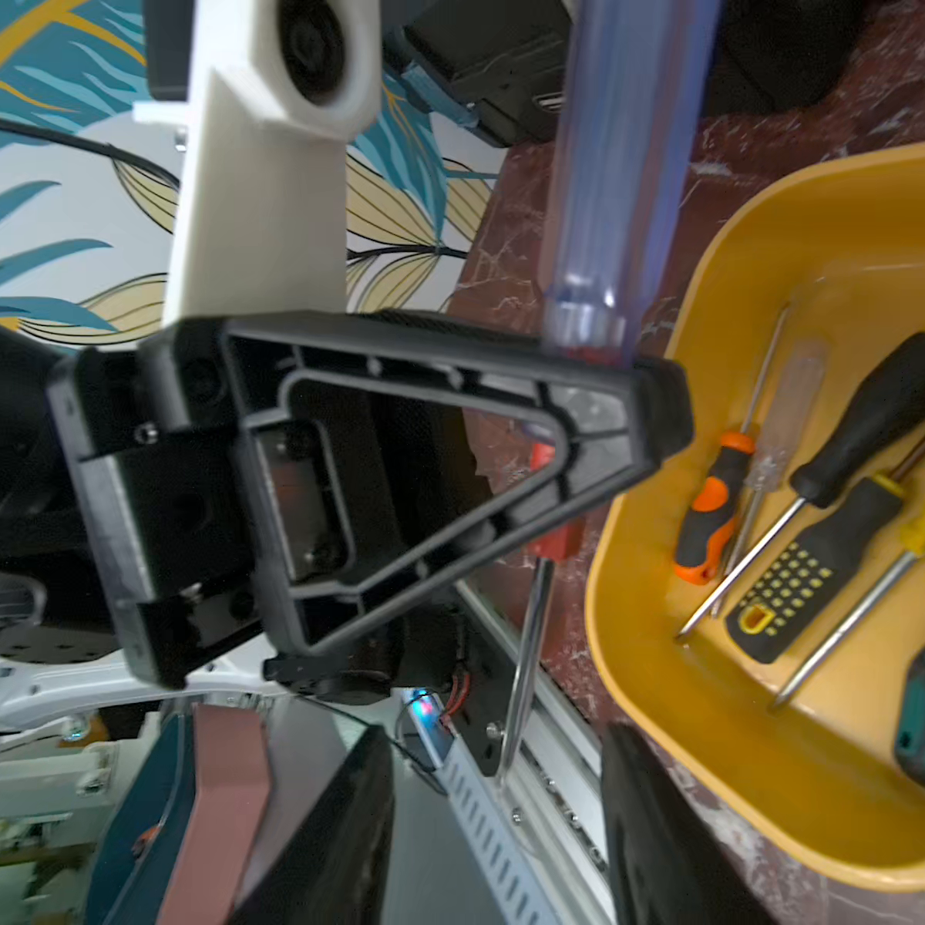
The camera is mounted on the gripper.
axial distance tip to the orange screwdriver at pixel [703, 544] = 162 mm
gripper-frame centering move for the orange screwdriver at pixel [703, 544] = 108 mm right, then 72 mm down
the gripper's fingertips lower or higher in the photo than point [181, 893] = higher
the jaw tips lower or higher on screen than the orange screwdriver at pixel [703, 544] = lower
